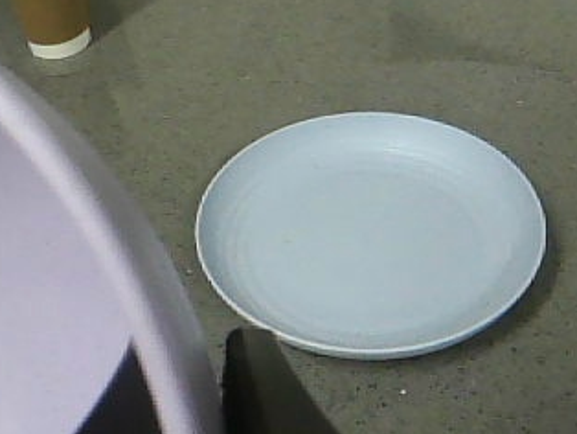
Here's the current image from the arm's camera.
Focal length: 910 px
### Tell me the distance between the camera and the spot at pixel (x=397, y=206).
Roughly 63.9cm.

### Tell me the distance between the camera and the spot at pixel (x=87, y=344).
Roughly 14.0cm.

### Tell me the distance between the camera and the spot at pixel (x=386, y=411).
Roughly 52.7cm.

### Tell me the distance between the camera and the spot at pixel (x=305, y=418).
Roughly 9.3cm.

### Tell me the distance between the camera and the spot at pixel (x=155, y=217).
Roughly 66.1cm.

